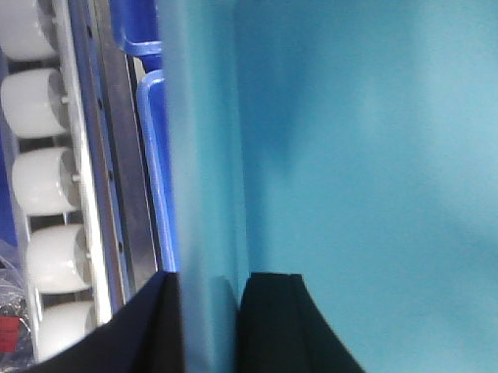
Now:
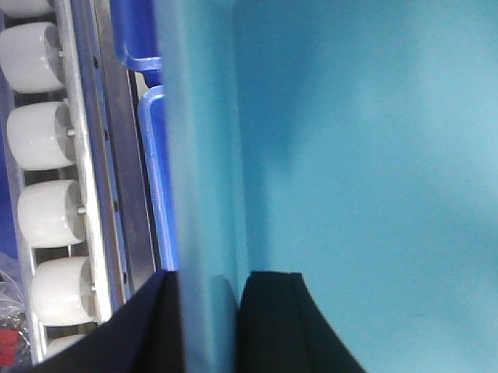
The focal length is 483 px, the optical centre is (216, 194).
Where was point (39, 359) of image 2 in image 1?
[35, 344]
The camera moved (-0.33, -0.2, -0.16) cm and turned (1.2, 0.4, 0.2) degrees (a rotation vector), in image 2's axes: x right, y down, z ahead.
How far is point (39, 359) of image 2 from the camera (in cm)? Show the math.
Same point in image 1: (35, 344)
Lens distortion: small
Without the rotation = (35, 344) rotated by (-1.2, -0.4, -0.2) degrees = (30, 356)
Shift in x = 30 - 39 = -9 px, too small to triangulate
Estimated depth: about 21.6 cm
